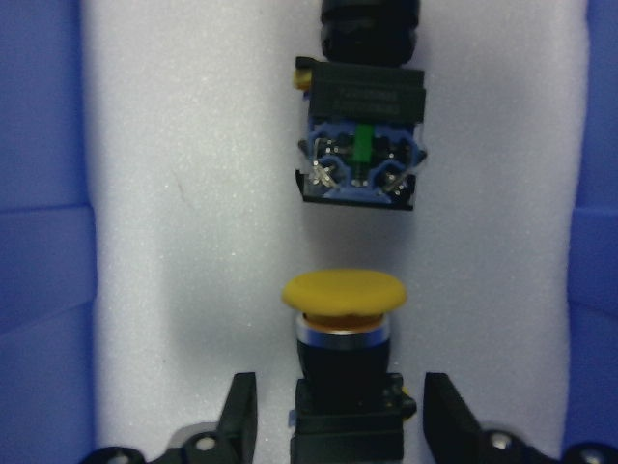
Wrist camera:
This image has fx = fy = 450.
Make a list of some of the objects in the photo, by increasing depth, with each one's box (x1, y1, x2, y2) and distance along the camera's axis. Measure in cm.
blue plastic bin: [0, 0, 97, 464], 13.1 cm
yellow push button switch: [282, 269, 407, 318], 13.8 cm
blue plastic bin: [565, 0, 618, 448], 14.6 cm

